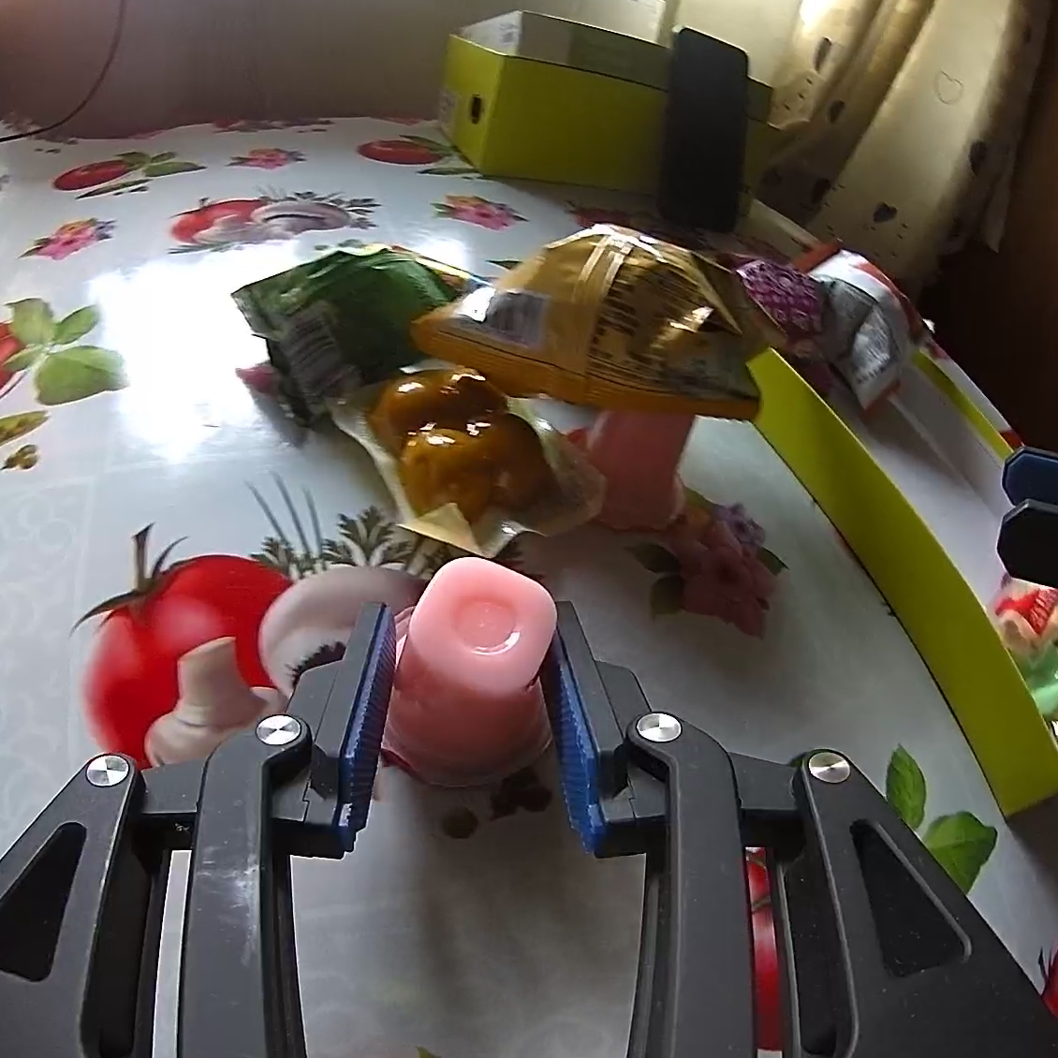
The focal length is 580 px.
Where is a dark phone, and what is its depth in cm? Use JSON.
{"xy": [700, 130], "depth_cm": 35.2}
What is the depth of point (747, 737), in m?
0.129
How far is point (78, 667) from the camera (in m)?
0.114
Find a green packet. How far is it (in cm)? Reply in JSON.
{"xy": [336, 316], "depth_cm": 18.2}
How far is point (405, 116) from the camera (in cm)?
56.3
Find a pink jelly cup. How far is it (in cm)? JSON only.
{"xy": [466, 718], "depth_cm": 9.9}
